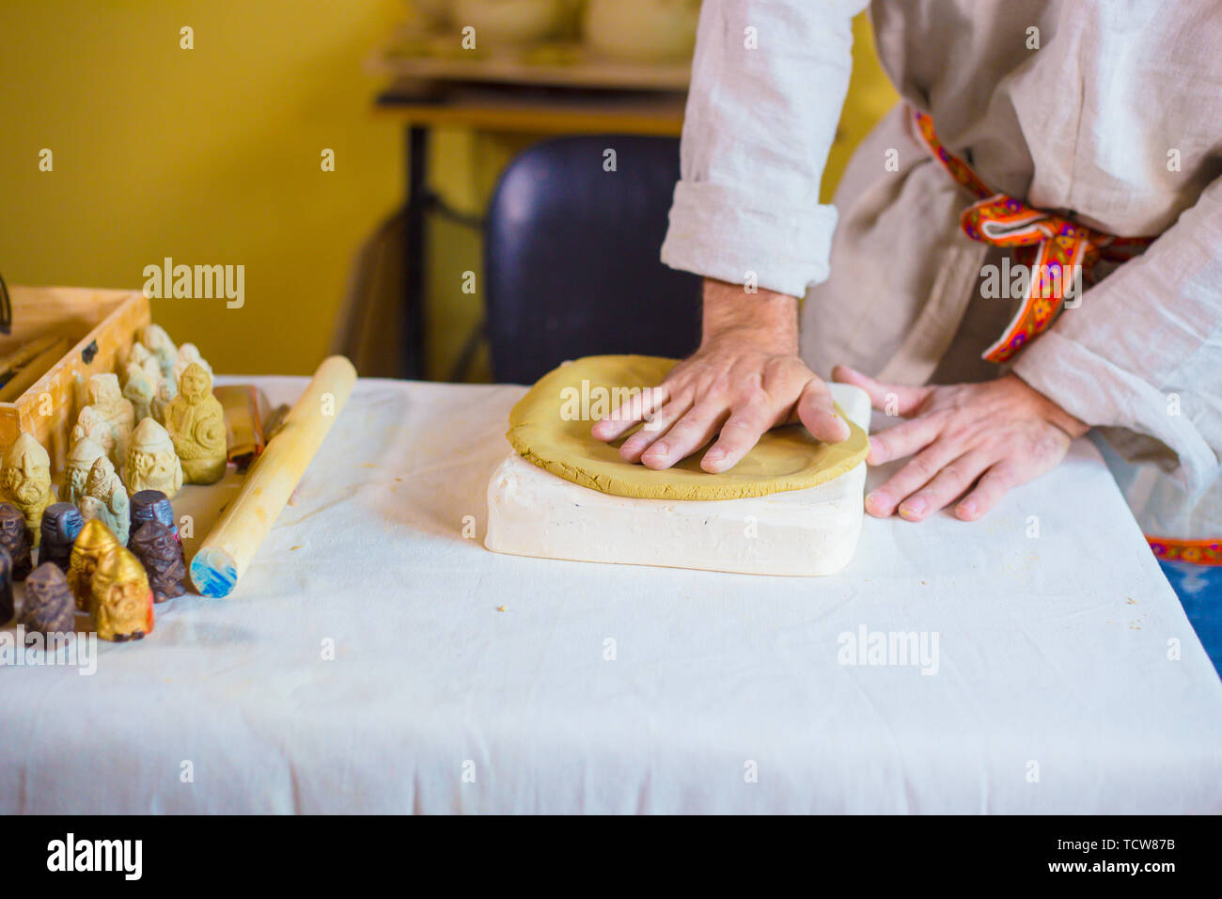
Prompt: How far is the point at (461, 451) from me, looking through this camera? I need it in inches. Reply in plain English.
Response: The camera sees the point at (461, 451) at a depth of 51 in.

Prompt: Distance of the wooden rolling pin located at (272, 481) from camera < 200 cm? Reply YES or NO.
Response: YES

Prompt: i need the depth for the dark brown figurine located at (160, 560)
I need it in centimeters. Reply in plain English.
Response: Seen from the camera, the dark brown figurine located at (160, 560) lies at a depth of 105 cm.

